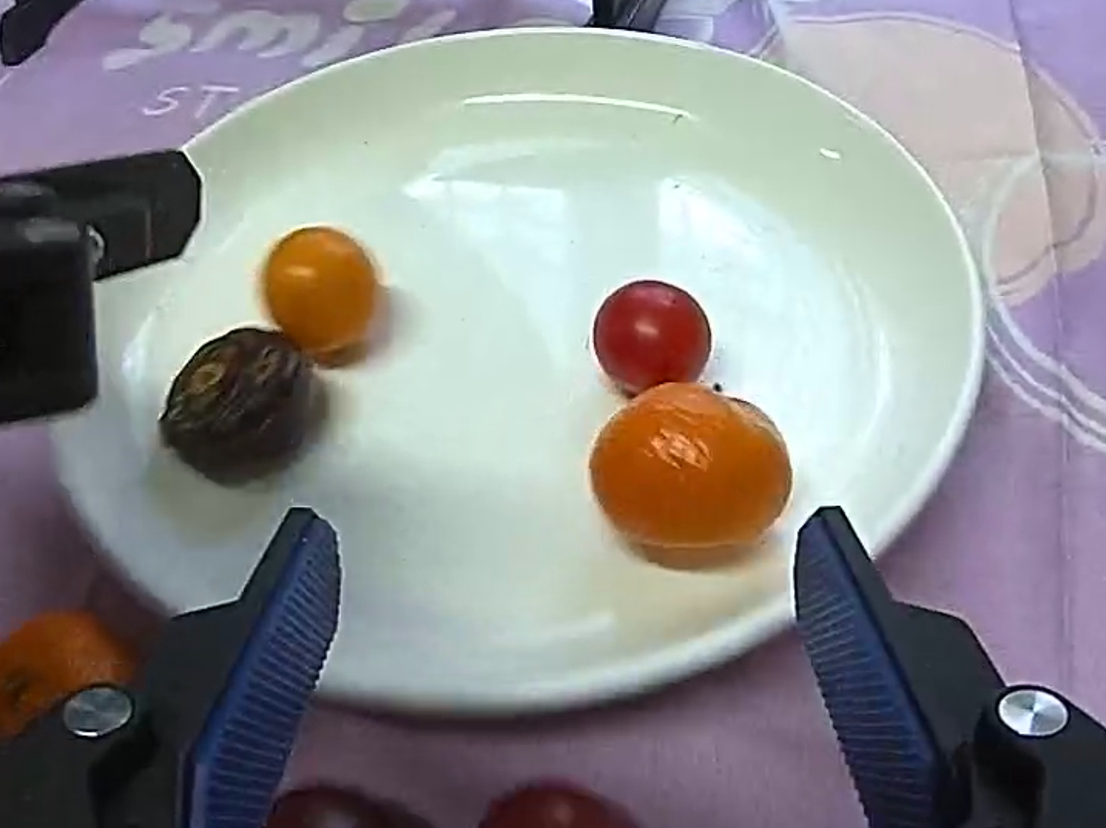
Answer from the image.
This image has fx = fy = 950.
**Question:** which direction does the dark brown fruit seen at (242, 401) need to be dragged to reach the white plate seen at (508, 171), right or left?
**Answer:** right

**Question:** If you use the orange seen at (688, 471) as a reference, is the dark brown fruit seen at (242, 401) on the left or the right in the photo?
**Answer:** left

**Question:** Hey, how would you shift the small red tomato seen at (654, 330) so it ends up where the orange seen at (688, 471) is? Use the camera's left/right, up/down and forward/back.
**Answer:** 0.3cm to the right, 2.7cm down, 4.3cm back

